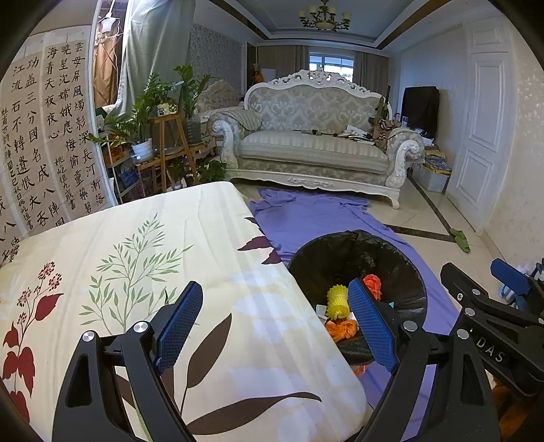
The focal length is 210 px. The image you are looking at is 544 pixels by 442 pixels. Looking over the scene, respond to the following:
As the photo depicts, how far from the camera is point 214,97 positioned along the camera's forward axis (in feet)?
9.535

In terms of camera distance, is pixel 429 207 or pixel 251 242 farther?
pixel 429 207

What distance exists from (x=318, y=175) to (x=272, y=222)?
0.603 metres

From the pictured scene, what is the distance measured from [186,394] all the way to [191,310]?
0.392ft

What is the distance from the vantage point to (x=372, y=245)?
417 mm

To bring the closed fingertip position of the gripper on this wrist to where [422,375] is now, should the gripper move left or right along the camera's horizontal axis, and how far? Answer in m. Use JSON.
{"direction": "right", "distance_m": 0.047}

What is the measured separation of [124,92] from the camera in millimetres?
957

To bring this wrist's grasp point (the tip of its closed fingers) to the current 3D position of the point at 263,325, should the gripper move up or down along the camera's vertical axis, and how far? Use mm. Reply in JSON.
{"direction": "down", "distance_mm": 65}

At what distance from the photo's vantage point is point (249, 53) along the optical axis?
3862mm

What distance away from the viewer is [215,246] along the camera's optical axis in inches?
11.63

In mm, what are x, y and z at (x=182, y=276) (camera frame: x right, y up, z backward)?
(-120, -62, -246)

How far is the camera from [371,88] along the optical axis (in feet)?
13.615

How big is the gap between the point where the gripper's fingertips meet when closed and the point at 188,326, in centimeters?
6.1

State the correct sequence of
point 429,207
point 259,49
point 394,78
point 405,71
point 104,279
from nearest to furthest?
point 104,279, point 429,207, point 405,71, point 394,78, point 259,49

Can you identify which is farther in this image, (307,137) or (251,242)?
(307,137)

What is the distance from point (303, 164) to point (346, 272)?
1.343 metres

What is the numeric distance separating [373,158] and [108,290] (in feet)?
5.651

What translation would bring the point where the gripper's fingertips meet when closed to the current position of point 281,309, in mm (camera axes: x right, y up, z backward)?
(7, -53, -83)

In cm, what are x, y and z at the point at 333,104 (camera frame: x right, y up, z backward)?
(61.3, 129.6, -185.1)

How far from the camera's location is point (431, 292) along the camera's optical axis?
89.7cm

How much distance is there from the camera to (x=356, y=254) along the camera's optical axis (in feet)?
1.431

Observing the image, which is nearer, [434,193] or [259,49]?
[434,193]

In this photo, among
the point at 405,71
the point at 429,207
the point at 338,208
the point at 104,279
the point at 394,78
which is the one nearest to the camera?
the point at 104,279

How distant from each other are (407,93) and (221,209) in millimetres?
4306

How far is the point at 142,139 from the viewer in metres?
1.136

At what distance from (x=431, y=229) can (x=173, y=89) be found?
2.226 meters

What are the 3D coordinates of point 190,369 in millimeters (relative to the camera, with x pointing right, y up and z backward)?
(-79, -132, -153)
